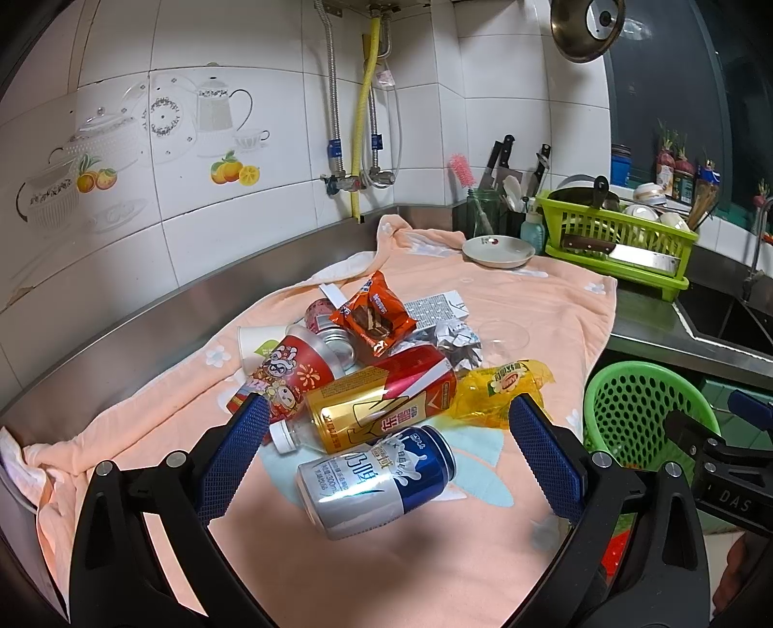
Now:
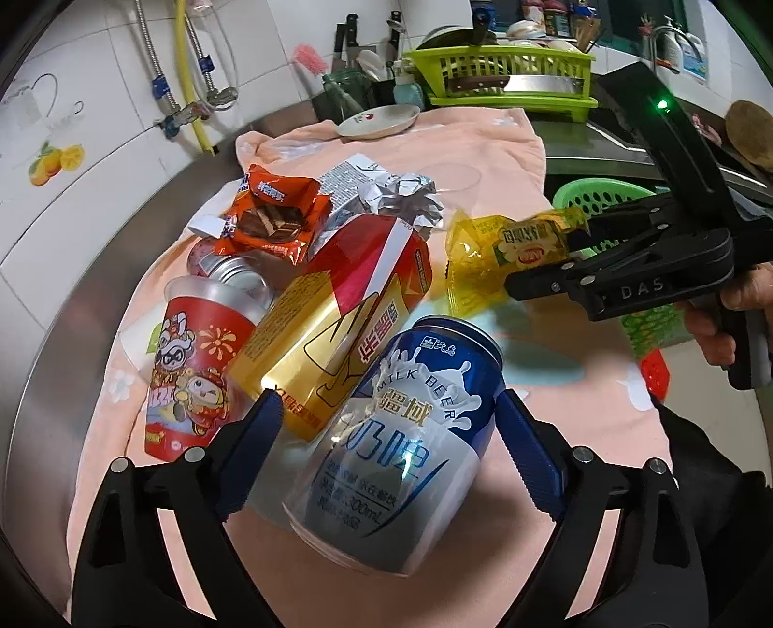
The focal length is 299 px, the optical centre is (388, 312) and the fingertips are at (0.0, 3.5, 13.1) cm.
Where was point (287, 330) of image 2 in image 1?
[350, 391]
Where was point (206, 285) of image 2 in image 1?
[314, 339]
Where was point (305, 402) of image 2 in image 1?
[338, 431]
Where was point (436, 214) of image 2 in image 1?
[475, 363]
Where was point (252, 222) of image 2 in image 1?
[361, 315]
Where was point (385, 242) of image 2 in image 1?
[428, 370]
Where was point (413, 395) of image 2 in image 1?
[388, 454]
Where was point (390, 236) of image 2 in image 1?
[433, 368]
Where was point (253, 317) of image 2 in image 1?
[334, 372]
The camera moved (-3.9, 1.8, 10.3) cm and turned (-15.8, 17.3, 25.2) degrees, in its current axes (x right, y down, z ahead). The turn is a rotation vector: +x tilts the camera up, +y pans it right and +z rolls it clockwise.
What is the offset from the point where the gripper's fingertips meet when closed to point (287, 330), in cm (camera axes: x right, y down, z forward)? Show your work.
In image 1: (350, 391)
Lens distortion: too large to triangulate
Depth by eye: about 14.4 cm
Right of the camera: about -5.1 cm
Down from the camera: about 0.9 cm
Offset = (right, down, depth) - fingertips = (-5.1, 0.9, 14.4) - (0.0, 3.5, 13.1) = (-5.1, -2.6, 1.3) cm
Between the fingers? no
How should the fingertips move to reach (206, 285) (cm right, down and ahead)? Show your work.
In image 1: (314, 339)
Lens distortion: too large to triangulate
Depth by eye: about 16.6 cm
Right of the camera: about -11.8 cm
Down from the camera: about -1.7 cm
Offset = (right, down, depth) - fingertips = (-11.8, -1.7, 16.6) - (0.0, 3.5, 13.1) = (-11.8, -5.2, 3.5) cm
Between the fingers? no
